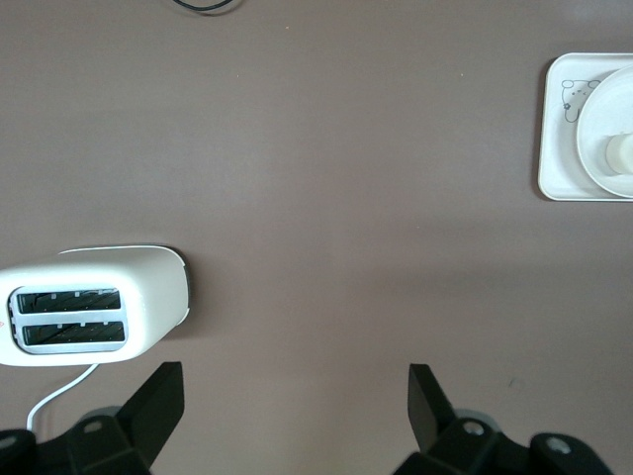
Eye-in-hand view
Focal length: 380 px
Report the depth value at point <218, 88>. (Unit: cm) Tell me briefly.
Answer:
Measured from the camera, point <218, 88> is 58.4 cm away.
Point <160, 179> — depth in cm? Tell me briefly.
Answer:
In camera coordinates, point <160, 179> has a depth of 60.1 cm.
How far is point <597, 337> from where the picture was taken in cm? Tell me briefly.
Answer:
Point <597, 337> lies at roughly 63.6 cm from the camera.
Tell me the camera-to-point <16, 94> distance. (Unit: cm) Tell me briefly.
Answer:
In this image, the depth of point <16, 94> is roughly 58.3 cm.
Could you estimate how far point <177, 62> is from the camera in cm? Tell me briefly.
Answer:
Measured from the camera, point <177, 62> is 57.9 cm away.
